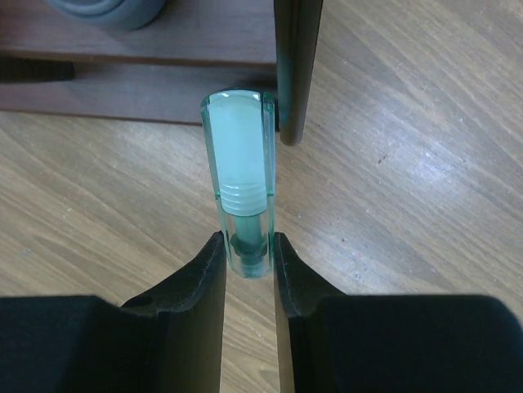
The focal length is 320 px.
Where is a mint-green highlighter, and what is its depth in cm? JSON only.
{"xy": [239, 119], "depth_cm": 11.0}
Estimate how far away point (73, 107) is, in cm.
14.7
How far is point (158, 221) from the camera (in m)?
0.210
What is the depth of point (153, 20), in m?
0.091
